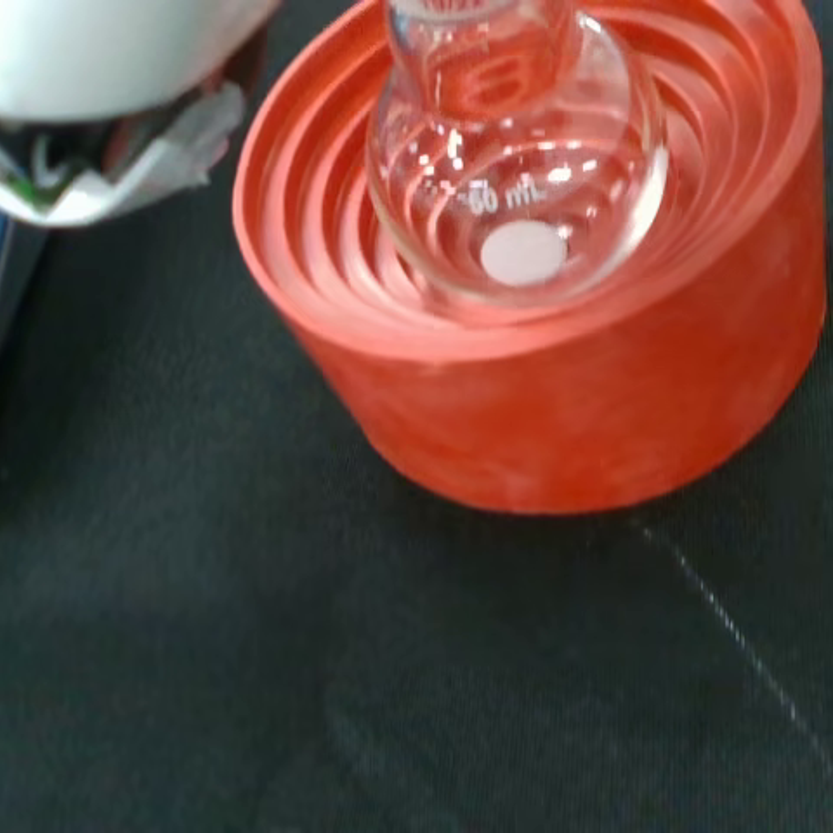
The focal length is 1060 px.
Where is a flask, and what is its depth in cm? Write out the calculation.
Location: (516, 157)
Edges: (367, 152), (667, 152)
Size in pixels = 667 - 367 = 300 px
Actual size ≈ 4.8 cm
Depth = focal length × actual size / size in pixels = 1060 × 4.8 / 300 = 17.0 cm
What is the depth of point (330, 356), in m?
0.163
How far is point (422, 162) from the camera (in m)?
0.164
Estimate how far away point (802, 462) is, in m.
0.173
